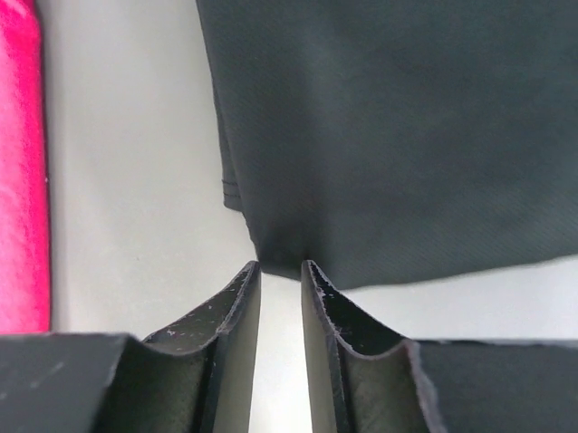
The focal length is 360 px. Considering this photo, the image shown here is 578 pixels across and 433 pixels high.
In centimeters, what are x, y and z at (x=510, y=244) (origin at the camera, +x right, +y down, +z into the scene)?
(9.6, 1.2, 15.2)

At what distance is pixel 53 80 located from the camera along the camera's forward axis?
158 millimetres

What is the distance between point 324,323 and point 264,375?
0.439 feet

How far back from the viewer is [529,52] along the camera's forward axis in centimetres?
12.9

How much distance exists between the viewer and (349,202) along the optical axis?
0.490 ft

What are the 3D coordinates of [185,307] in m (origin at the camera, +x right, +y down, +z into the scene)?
(-0.055, 0.049, 0.189)

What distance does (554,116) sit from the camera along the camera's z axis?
13.5 cm

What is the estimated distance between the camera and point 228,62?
134 millimetres

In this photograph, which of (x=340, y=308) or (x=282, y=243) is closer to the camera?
(x=340, y=308)

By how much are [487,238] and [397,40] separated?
3.48 inches

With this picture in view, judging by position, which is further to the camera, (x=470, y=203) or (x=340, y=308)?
(x=470, y=203)

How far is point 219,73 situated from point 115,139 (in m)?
0.064

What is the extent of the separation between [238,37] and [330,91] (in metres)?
0.039

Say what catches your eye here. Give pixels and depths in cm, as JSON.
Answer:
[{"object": "black cloth t-shirt", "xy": [407, 135], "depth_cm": 13.9}, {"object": "black tee", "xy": [389, 135], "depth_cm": 14.0}]

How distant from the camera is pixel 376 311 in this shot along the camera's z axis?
0.601 feet

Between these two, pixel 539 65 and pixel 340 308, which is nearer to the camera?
pixel 340 308

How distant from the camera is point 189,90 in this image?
0.156m

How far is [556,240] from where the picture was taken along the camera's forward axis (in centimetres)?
15.2
